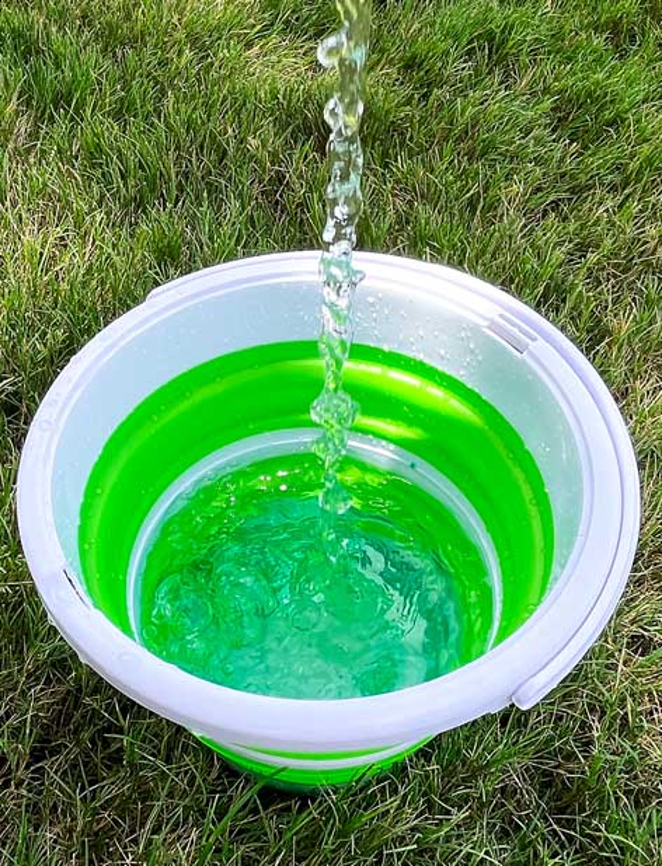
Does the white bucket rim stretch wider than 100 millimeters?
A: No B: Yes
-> B
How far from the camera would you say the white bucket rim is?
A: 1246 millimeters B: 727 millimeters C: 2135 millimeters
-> B
